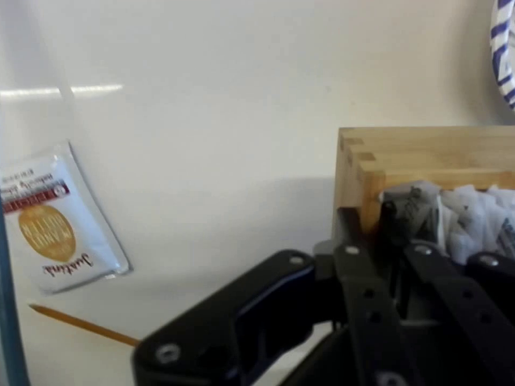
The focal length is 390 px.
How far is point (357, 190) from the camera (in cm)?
16.2
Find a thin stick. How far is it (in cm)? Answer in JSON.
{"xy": [88, 326], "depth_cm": 33.3}
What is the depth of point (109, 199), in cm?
29.3
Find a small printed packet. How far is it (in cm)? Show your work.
Location: (53, 215)
Edges: (20, 161), (82, 284)
Apparent span = sqrt((82 - 20)^2 + (284 - 161)^2) = 138 px
Actual span: about 10.3 cm
Distance from the camera = focal length * actual span / apparent span = 390 * 10.3 / 138 = 29.1 cm
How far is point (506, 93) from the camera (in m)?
0.257
